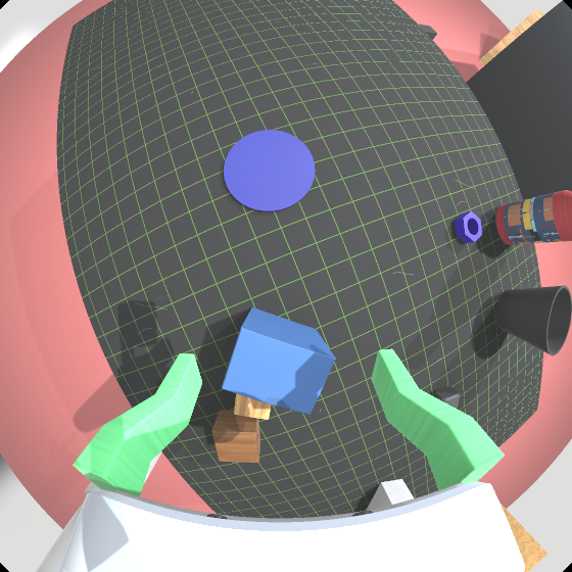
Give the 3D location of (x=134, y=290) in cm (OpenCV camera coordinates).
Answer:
(-16.2, 0.5, 23.1)

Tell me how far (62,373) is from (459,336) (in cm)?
195.3

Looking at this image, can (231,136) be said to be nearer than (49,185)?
Yes

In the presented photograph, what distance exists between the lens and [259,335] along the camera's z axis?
155 mm

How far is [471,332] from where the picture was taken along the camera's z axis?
25.4cm

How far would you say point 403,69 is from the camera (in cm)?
22.4

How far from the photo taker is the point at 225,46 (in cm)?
21.2

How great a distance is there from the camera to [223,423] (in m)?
0.22

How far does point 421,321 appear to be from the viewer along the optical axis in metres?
0.25

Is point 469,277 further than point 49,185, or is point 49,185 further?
point 49,185

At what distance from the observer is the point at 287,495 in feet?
0.85

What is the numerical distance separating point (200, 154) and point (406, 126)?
241mm

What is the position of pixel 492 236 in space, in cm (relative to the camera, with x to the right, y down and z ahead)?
(27.8, -6.7, 24.7)

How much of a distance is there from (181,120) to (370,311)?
297 mm

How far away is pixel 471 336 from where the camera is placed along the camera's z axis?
0.25 meters

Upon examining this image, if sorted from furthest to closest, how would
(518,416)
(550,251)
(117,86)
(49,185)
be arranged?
(550,251) → (49,185) → (518,416) → (117,86)

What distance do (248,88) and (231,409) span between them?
1.195 ft
